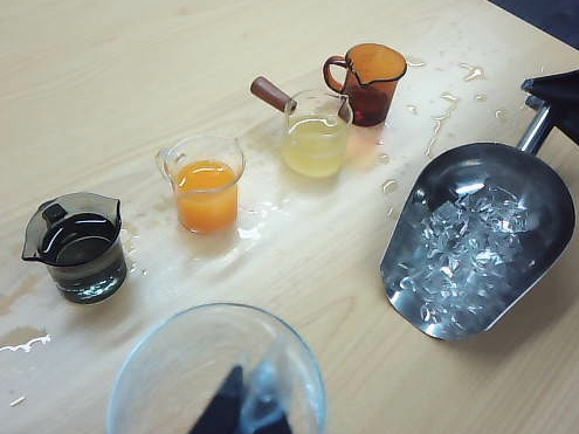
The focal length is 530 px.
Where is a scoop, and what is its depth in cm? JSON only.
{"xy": [470, 169], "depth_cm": 44.3}
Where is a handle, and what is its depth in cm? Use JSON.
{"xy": [264, 89], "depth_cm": 48.8}
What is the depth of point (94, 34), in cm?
57.9
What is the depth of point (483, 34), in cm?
65.9
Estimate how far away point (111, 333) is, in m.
0.372
